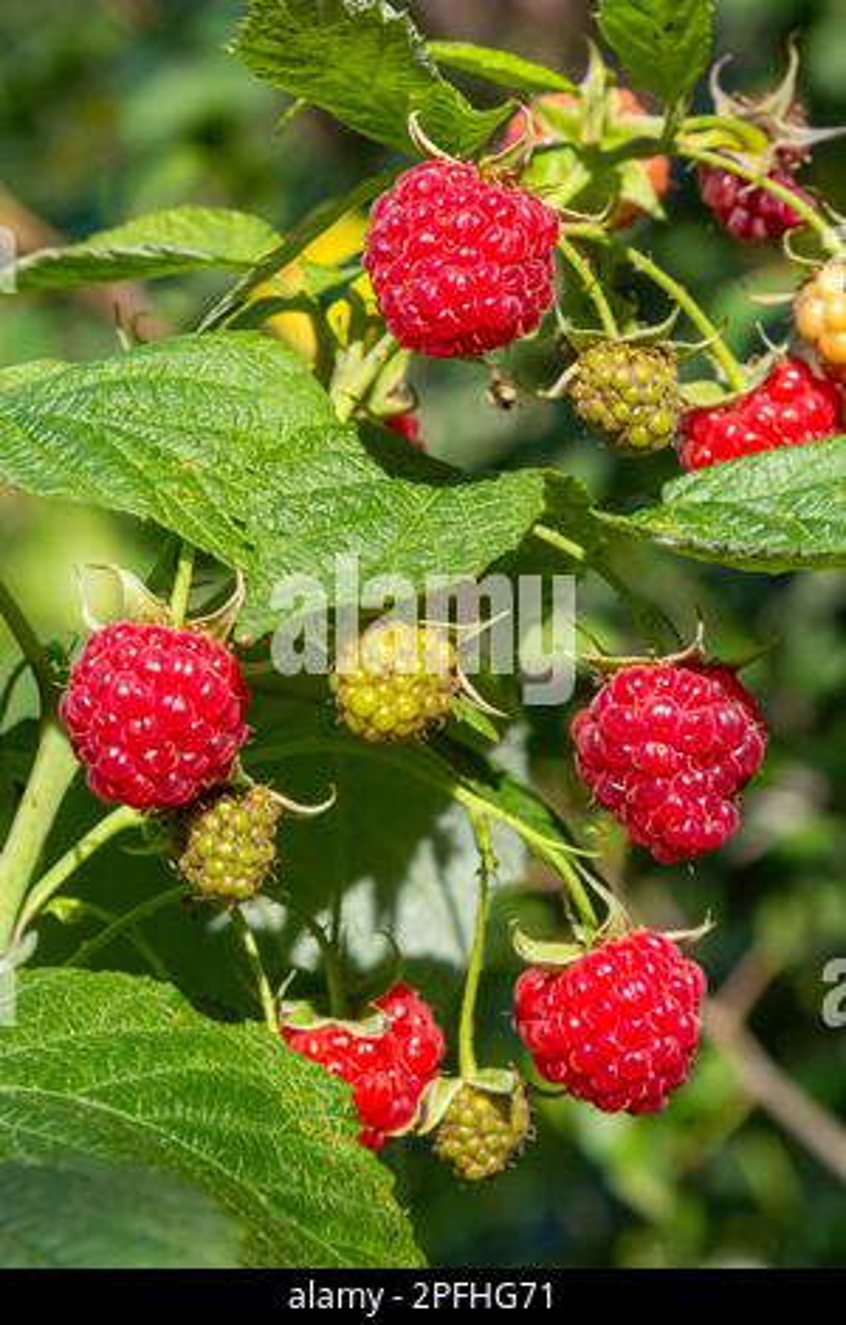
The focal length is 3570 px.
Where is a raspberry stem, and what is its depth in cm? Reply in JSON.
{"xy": [477, 945], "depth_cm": 39.2}
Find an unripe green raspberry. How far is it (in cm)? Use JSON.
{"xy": [396, 680], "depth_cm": 36.3}
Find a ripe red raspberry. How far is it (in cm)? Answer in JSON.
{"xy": [669, 754], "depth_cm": 38.0}
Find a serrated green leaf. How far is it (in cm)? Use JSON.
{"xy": [153, 249], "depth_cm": 39.3}
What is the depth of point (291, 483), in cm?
36.0
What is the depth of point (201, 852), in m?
0.361
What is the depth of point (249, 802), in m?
0.366
